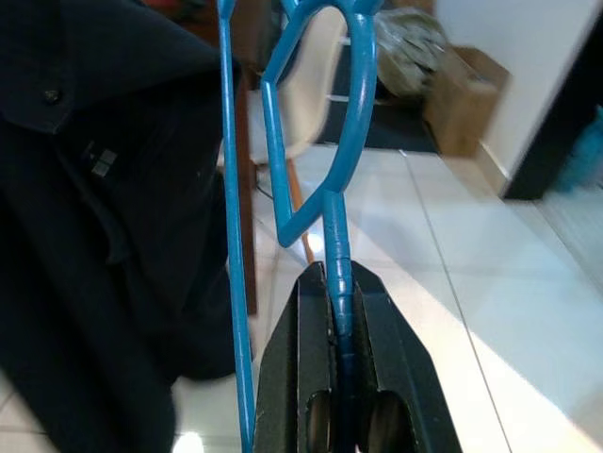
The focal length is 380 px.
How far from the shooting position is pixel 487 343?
0.993m

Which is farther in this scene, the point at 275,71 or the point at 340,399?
the point at 275,71

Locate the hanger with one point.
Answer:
(334, 204)

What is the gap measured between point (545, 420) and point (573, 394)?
0.343 feet

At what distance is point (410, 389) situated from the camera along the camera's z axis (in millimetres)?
65

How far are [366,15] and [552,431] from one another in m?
1.085

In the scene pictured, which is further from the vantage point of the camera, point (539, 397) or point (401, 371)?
point (539, 397)

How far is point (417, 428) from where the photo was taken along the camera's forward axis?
60 millimetres

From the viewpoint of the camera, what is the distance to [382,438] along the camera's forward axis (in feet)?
0.221

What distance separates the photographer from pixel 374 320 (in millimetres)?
77

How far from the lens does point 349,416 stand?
0.248 ft

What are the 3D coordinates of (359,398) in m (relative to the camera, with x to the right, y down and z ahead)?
(0.011, 0.034, 0.074)

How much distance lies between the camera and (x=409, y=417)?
62 mm

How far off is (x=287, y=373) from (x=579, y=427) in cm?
111.5

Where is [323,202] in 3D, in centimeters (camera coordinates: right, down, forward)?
(0.6, -0.6, 10.6)

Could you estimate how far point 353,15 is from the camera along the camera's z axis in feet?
0.316
